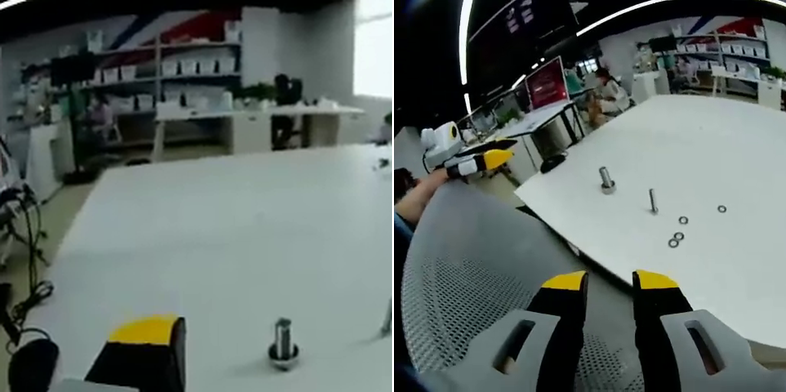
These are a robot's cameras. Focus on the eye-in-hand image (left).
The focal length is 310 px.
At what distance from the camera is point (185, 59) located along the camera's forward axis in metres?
5.370

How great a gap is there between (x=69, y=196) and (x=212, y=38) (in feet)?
12.929

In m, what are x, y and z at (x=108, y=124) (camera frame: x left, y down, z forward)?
(1.381, -1.045, 4.473)

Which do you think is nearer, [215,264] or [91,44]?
[215,264]

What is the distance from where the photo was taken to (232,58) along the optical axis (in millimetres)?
5437

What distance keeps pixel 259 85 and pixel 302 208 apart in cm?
318.2

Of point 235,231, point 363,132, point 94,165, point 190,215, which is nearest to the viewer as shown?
point 235,231

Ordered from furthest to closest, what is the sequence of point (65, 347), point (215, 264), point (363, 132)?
1. point (363, 132)
2. point (215, 264)
3. point (65, 347)

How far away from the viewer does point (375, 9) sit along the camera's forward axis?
10.420 ft

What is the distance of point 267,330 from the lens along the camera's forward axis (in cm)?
37.4

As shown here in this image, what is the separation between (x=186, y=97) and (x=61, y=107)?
2497 millimetres

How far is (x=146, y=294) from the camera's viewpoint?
484 mm

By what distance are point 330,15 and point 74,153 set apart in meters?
4.880

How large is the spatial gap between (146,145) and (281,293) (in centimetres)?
503.0

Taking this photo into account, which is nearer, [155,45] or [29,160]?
[29,160]

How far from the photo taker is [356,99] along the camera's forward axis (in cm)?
401.1

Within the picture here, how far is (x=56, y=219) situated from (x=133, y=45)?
12.586 ft

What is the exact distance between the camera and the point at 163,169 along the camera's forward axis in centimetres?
119.9

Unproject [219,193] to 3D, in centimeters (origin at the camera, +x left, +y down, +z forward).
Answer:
(-6.9, -0.6, 88.2)

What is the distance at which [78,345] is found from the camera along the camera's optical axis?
38.3cm

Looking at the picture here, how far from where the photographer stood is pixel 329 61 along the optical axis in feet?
15.528

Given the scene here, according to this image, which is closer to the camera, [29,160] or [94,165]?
[29,160]

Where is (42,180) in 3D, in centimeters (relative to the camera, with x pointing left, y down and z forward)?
(186.2, -15.3, 330.9)
